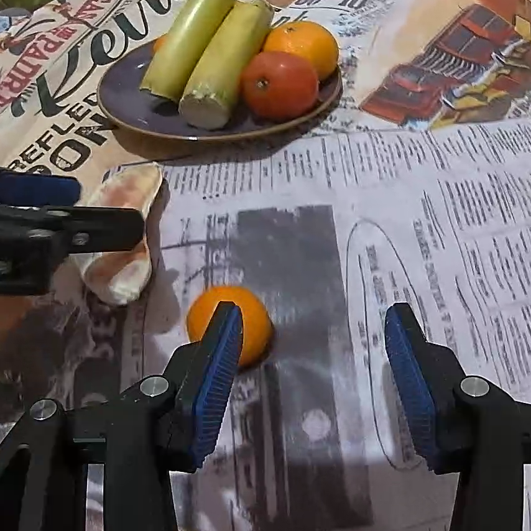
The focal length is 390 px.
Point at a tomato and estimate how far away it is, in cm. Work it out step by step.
Location: (278, 84)
Endpoints: (240, 86), (318, 86)
Size in the image = 318 − 240 = 78 px
Physical size ≈ 4.9 cm
Distance = focal length × physical size ÷ size in the image = 390 × 4.9 ÷ 78 = 24.5 cm
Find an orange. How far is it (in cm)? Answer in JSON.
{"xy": [306, 40], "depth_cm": 26.0}
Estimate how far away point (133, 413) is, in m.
0.07
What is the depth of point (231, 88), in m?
0.23
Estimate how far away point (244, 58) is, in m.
0.24
